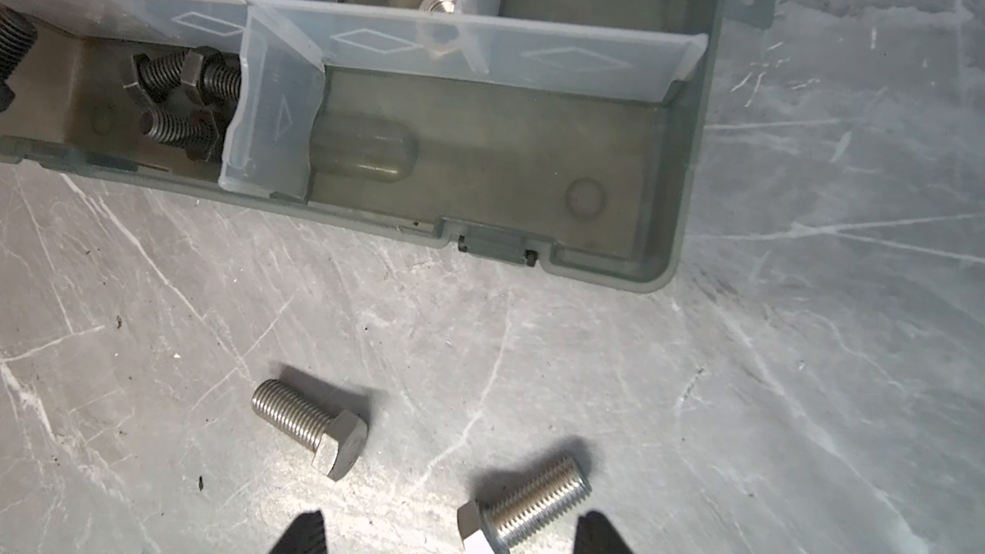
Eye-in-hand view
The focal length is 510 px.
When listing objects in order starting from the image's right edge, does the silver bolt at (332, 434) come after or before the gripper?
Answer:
after
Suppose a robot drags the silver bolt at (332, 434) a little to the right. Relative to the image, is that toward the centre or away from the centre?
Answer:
toward the centre
